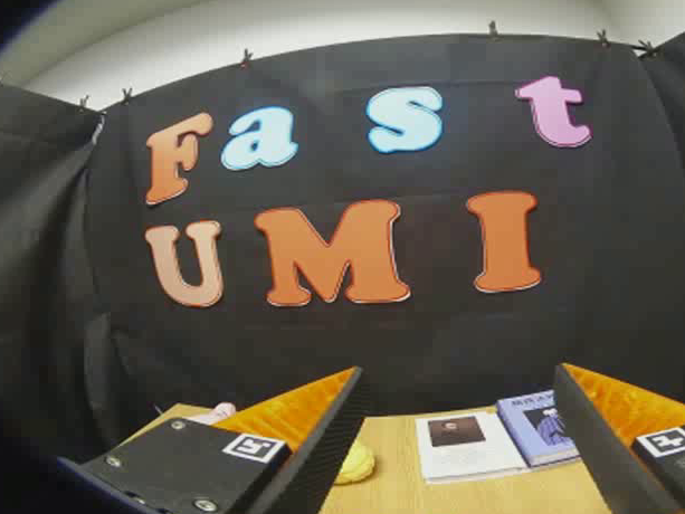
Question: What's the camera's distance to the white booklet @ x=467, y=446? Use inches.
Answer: I'd estimate 26.5 inches.

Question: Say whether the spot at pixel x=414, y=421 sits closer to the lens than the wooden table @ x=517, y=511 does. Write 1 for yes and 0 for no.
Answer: 0

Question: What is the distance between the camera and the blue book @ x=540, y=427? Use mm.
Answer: Looks like 610 millimetres.

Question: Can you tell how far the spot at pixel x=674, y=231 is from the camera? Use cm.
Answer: It's 70.3 centimetres away.

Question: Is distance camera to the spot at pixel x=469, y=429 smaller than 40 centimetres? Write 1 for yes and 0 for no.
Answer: 0

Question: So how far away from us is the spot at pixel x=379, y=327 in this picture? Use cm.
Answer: I'd say 87.1 centimetres.

